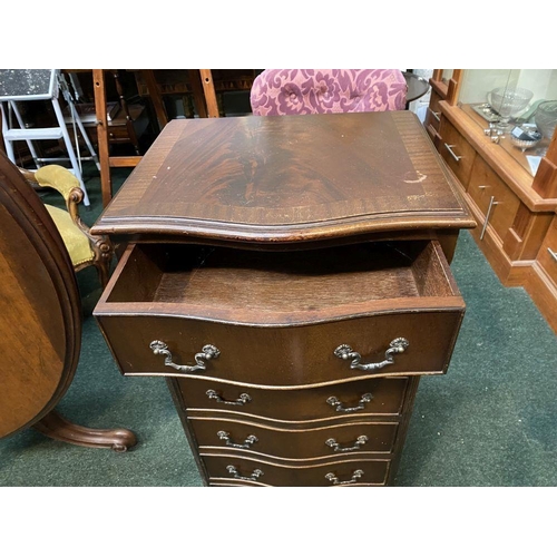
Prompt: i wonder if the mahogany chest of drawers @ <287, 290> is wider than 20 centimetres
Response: Yes.

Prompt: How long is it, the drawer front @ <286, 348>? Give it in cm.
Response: 42.8 centimetres.

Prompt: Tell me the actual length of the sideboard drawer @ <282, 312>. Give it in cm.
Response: 47.4 centimetres.

